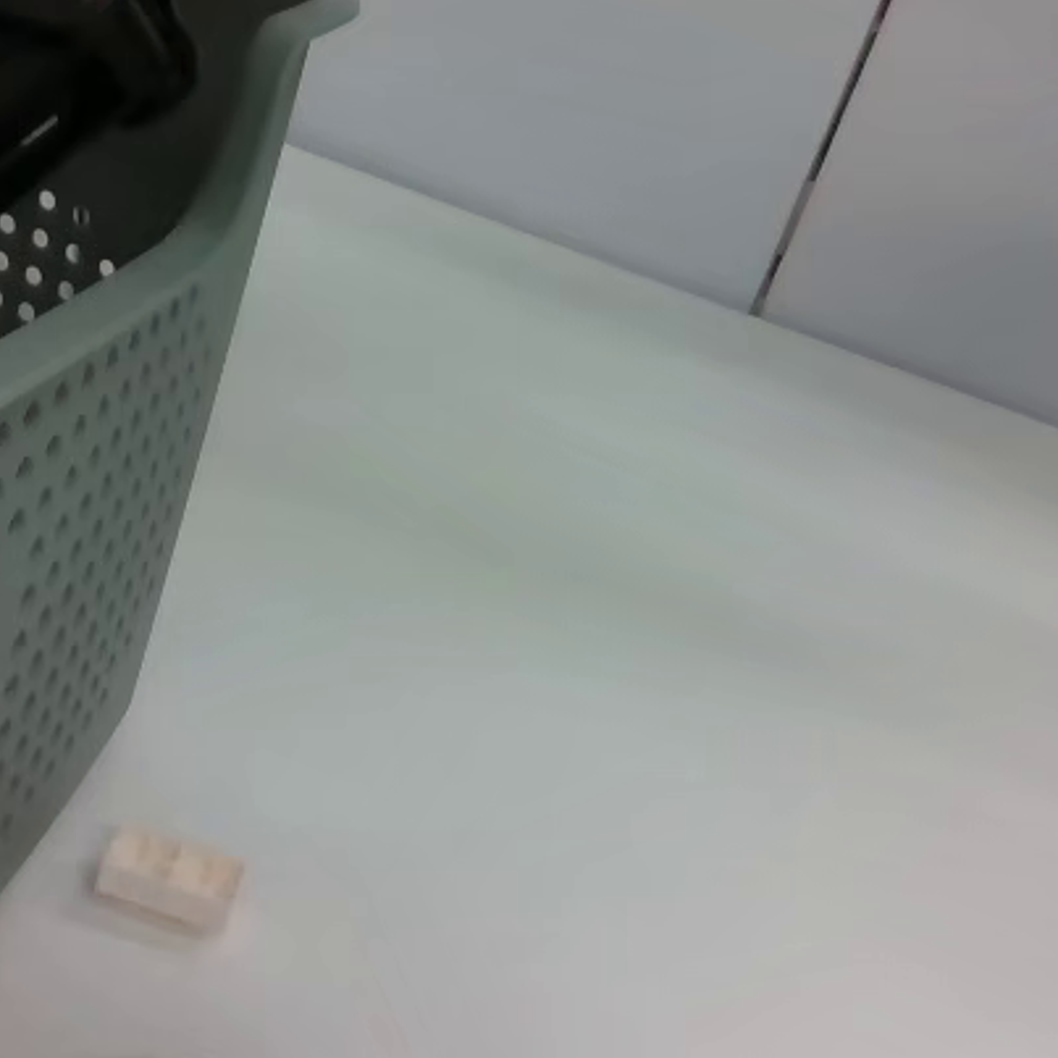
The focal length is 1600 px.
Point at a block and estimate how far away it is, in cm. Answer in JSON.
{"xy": [177, 880], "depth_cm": 35.9}
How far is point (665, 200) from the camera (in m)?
0.836
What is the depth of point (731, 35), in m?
0.795
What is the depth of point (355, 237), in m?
0.786
